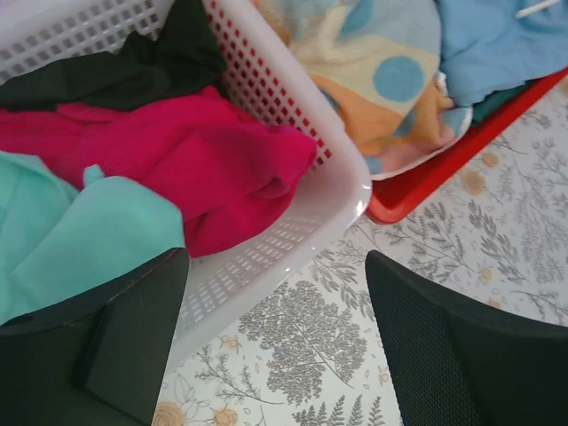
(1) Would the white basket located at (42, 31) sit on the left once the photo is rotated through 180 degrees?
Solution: no
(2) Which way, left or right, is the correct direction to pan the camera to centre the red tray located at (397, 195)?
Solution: right
